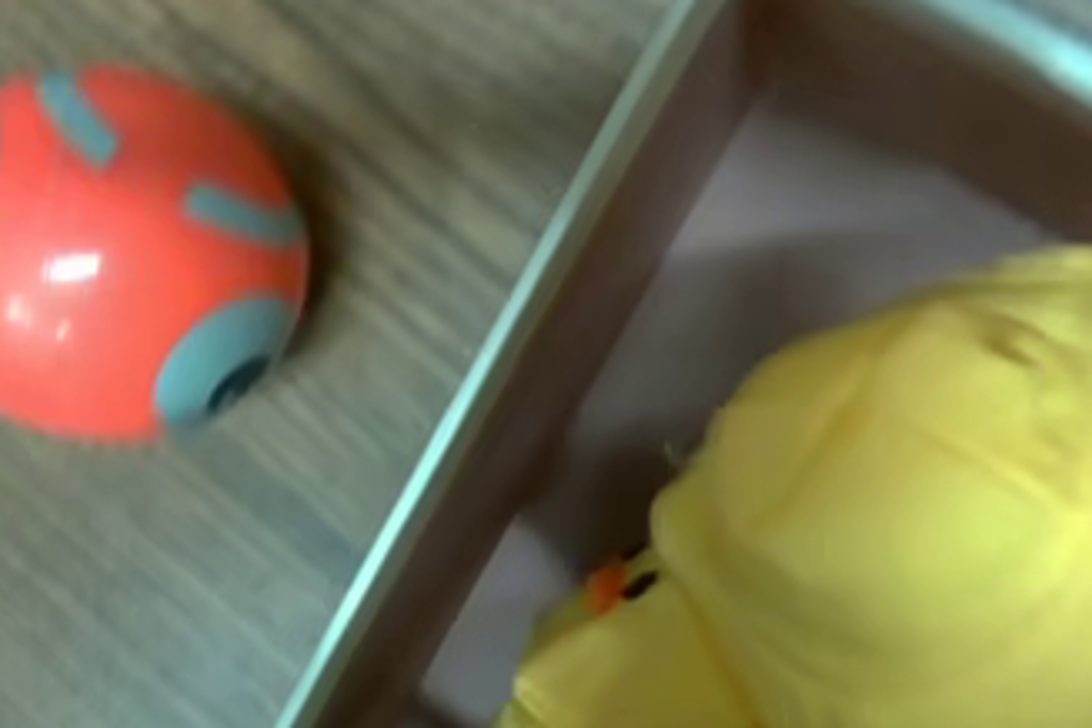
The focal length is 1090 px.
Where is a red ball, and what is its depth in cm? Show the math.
Position in the image: (101, 228)
Edge pixels: (101, 68), (101, 439)
Size in the image = 439 - 68 = 371 px
True size ~ 5.3 cm
Depth = focal length * true size / size in the image = 1090 * 5.3 / 371 = 15.6 cm
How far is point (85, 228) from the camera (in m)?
0.145
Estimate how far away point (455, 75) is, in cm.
18.5
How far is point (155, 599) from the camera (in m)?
0.216
